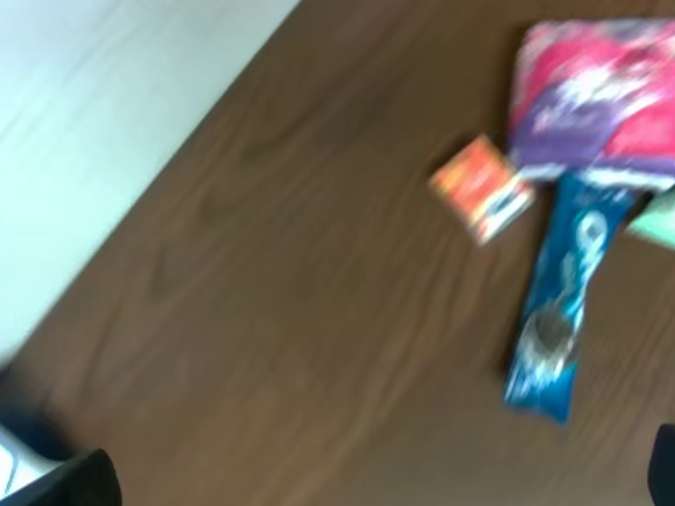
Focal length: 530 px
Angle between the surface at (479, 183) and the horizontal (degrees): 6
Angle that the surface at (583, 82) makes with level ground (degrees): 4
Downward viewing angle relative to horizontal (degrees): 67
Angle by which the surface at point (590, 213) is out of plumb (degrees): 77
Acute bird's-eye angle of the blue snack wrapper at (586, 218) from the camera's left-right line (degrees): 69
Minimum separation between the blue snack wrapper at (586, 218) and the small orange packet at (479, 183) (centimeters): 1.8
